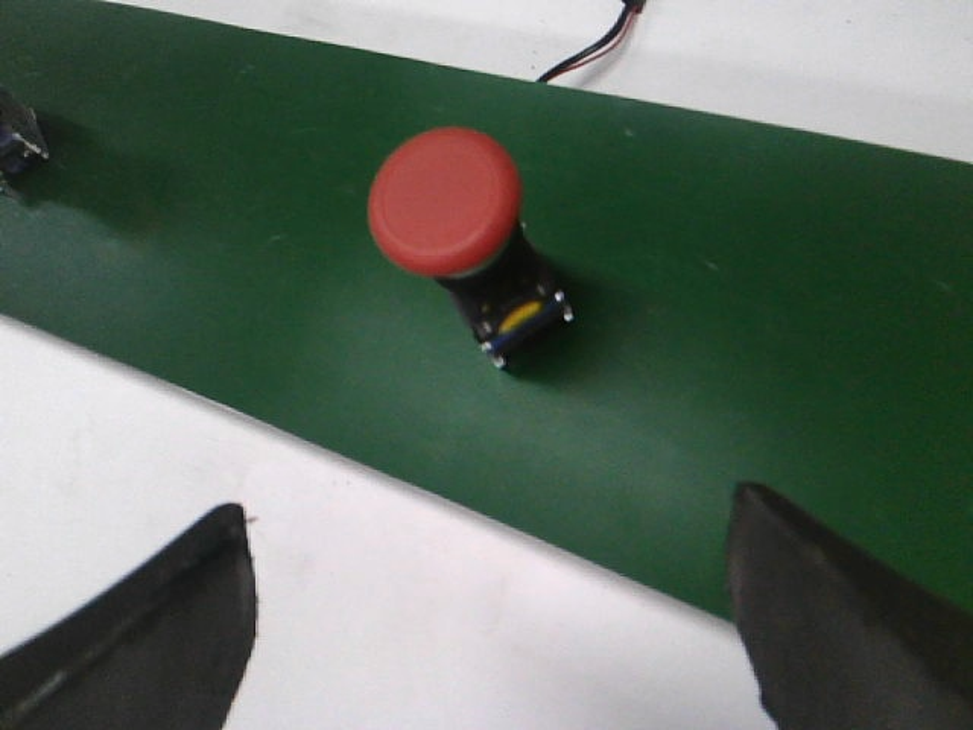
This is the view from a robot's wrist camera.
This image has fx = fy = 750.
From the end effector fingertips to the red button it is 9 centimetres.
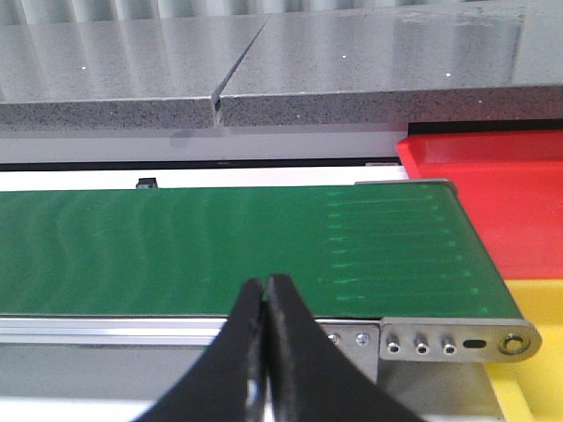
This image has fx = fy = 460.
From the end effector fingertips to the yellow plastic tray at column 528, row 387 it is 25 centimetres.
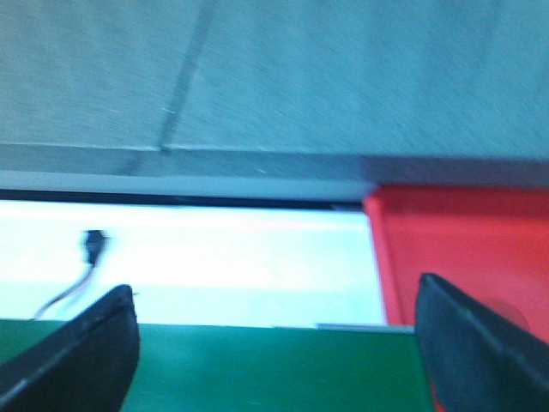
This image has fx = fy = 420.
From the end effector fingertips to the red plastic tray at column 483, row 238 it is 40 centimetres.
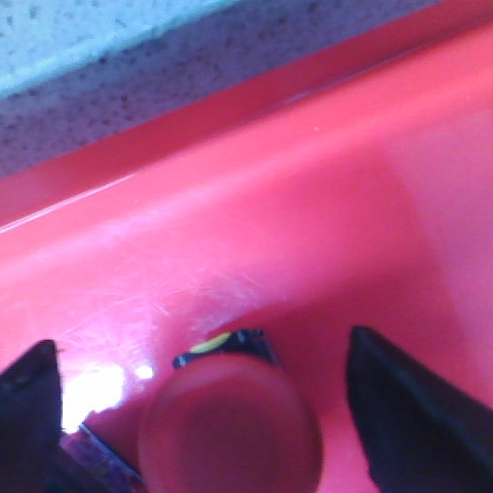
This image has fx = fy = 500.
From the end effector fingertips to the red tray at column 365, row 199 it is 10 centimetres.
